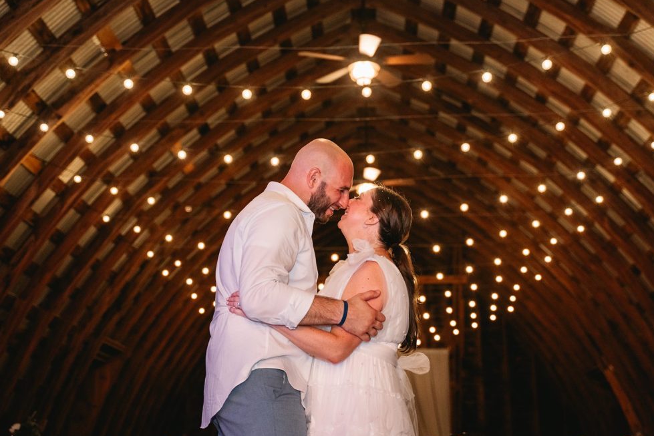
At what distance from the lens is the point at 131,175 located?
11872 mm

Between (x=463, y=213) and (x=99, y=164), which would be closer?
(x=99, y=164)

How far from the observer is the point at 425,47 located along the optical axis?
12.0 m

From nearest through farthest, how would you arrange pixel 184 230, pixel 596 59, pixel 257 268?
pixel 257 268 → pixel 596 59 → pixel 184 230

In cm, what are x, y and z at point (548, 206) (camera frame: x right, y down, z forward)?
(445, -23, 1523)

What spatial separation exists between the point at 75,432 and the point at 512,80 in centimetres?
1102

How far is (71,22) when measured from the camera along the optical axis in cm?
891

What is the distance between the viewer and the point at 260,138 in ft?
49.8

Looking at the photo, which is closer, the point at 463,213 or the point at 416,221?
the point at 463,213

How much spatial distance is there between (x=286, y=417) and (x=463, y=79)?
11076mm

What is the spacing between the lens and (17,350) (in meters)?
12.9

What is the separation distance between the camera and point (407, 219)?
10.8 feet

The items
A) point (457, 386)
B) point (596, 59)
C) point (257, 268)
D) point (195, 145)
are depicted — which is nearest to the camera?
point (257, 268)

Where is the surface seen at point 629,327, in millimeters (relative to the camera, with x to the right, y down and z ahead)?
(5597, 2026, 14014)

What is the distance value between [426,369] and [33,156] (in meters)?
8.55

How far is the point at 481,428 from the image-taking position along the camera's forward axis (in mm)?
20046

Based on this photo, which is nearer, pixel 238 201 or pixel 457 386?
pixel 238 201

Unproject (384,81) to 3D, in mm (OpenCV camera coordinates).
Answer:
(664, -1583, 8785)

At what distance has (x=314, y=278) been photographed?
272 cm

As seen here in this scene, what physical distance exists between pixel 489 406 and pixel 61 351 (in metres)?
11.2

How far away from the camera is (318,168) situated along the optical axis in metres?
2.79

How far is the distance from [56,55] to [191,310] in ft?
32.4

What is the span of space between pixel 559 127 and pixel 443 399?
4.37 m
